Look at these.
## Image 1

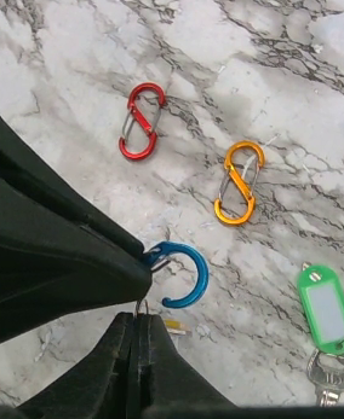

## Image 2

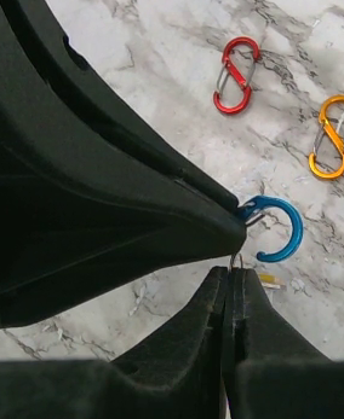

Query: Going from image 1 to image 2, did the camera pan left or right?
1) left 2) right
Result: 1) left
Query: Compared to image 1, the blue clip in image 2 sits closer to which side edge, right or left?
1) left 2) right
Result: 2) right
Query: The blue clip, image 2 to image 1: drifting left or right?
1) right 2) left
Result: 2) left
